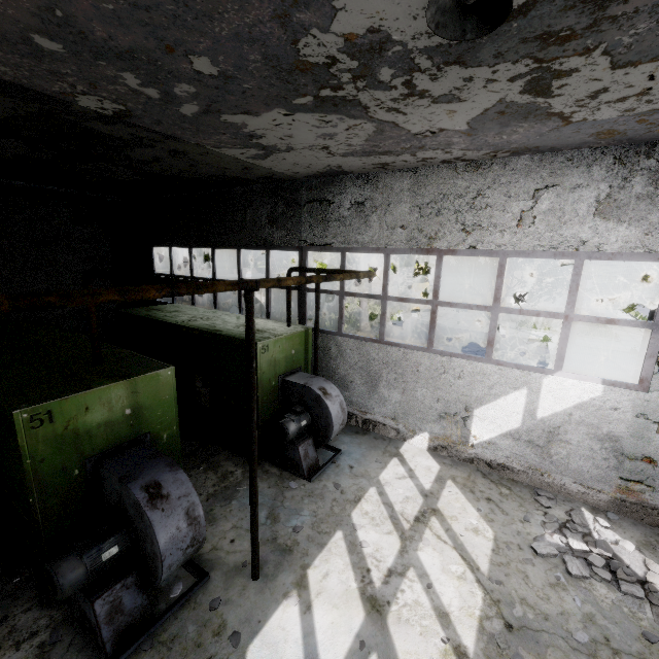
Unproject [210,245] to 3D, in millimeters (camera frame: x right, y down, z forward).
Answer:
(-4264, -3008, 11812)

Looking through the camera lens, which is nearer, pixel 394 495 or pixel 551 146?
pixel 551 146

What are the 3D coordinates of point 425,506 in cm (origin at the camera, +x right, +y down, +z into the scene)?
(195, 357, 667)

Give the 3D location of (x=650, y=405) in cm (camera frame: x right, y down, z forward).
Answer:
(590, 139, 606)

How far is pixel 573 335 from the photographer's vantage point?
19797 millimetres

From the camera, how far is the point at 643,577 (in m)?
5.29

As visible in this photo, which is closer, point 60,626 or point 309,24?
point 309,24

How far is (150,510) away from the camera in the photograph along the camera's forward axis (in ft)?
13.5

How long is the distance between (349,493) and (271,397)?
106 inches

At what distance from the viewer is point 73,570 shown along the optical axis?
3.80m

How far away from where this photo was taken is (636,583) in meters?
5.19

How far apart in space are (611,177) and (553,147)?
111 centimetres

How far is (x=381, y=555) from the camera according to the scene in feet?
18.2

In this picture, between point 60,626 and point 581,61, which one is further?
point 60,626

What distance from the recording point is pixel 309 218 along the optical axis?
368 inches

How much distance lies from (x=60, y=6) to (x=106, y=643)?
6705mm

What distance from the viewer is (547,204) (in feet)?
20.9

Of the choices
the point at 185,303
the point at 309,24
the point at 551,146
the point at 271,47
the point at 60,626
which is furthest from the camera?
the point at 185,303

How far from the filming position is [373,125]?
5.20 m

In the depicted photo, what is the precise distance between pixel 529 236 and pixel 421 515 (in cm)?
593

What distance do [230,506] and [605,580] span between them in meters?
6.47

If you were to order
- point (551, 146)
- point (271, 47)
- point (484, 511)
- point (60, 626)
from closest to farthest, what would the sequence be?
1. point (271, 47)
2. point (60, 626)
3. point (551, 146)
4. point (484, 511)

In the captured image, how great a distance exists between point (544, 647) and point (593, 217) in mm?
6747
